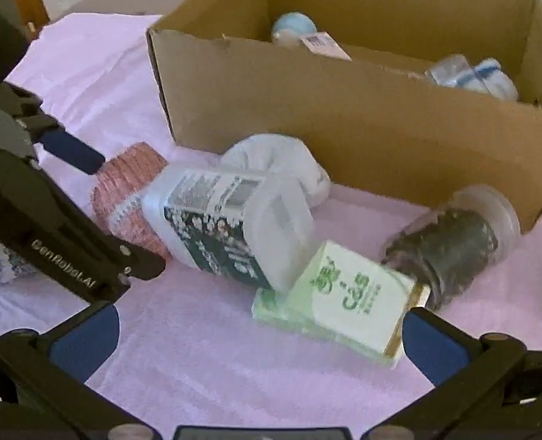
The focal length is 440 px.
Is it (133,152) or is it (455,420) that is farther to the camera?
(133,152)

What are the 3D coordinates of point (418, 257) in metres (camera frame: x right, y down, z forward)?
(0.076, 0.019, 0.218)

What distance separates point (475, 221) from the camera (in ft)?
0.764

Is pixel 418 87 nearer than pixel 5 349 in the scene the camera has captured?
No

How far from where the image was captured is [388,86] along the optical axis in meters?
0.227

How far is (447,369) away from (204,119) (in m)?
0.252

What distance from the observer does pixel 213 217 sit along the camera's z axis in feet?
0.665

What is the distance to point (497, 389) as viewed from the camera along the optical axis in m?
0.070

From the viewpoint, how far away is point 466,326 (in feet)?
0.761

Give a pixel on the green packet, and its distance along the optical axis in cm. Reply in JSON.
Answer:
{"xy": [337, 304], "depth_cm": 20.7}

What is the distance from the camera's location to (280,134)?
0.287m

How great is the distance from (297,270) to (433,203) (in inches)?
4.67

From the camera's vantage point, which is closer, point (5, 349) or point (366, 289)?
point (5, 349)

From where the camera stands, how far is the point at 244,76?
0.263m

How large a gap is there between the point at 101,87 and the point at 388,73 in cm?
30.2

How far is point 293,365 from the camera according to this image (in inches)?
8.88

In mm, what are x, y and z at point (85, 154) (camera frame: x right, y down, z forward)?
(-118, -41, 262)
